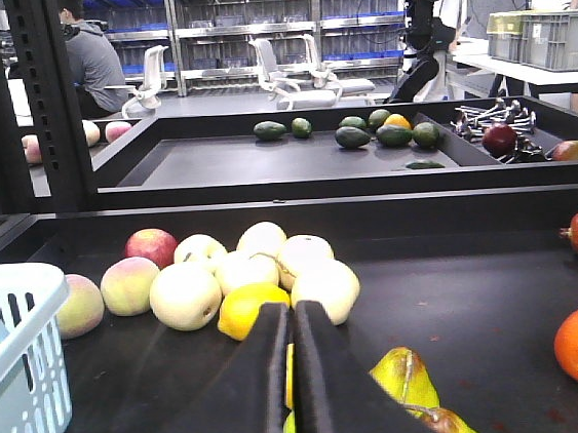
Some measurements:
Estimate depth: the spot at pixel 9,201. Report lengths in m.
around 0.897 metres
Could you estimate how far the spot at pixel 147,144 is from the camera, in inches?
around 57.3 inches
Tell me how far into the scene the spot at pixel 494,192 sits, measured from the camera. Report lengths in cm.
around 82.8 centimetres
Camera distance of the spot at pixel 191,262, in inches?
around 26.9 inches
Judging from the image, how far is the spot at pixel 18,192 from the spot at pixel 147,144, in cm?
around 57.8 centimetres
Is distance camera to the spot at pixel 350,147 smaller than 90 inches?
yes
